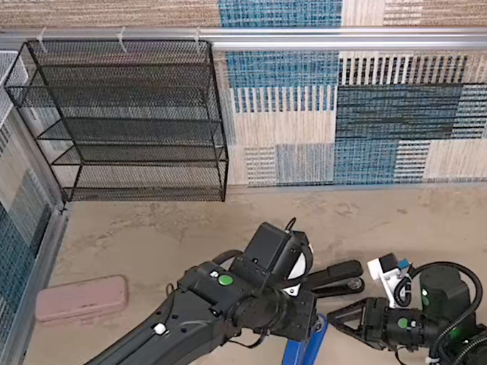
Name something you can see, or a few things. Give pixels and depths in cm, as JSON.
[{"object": "black wire shelf rack", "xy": [116, 121], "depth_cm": 113.1}]
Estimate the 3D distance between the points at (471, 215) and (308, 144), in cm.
39.6
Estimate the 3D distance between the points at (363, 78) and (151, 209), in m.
0.54
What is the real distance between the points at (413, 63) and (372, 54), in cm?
8.8
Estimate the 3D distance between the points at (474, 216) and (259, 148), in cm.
50.3
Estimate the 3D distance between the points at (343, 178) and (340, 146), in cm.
8.9
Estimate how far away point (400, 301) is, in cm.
84.2
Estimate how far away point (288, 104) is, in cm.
112.1
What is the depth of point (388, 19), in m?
0.98
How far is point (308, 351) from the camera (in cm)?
84.9
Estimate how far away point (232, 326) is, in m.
0.59
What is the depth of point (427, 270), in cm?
78.5
